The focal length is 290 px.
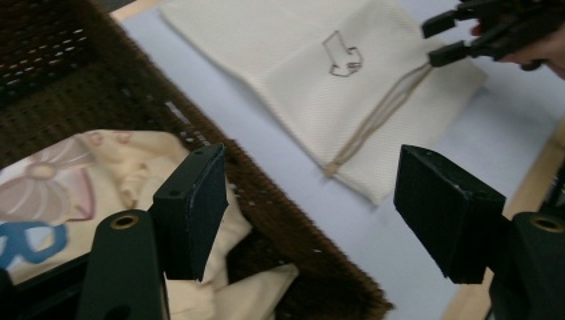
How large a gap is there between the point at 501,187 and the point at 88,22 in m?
0.511

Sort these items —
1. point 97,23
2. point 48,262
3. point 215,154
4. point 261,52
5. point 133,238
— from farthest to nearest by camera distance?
point 261,52
point 97,23
point 48,262
point 215,154
point 133,238

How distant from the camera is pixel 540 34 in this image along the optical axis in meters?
0.303

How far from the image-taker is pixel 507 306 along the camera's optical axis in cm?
6.3

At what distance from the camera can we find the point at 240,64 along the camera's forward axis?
36.4 centimetres

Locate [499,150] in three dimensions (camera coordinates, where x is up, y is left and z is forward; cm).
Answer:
(1.3, -29.8, 39.1)

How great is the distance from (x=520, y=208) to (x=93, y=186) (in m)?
0.484

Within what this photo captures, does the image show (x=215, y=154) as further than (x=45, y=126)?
No

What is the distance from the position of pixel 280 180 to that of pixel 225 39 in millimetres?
203

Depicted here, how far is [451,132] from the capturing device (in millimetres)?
387

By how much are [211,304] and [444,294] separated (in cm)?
24.6

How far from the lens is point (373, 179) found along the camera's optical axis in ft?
1.096

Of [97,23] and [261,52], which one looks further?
[261,52]

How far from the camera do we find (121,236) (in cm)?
6.5

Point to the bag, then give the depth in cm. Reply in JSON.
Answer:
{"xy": [293, 60], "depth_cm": 36.2}

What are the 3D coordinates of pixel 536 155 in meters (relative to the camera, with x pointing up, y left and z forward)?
(0.006, -0.357, 0.400)

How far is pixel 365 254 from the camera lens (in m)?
0.307

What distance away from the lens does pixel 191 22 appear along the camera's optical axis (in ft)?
1.243
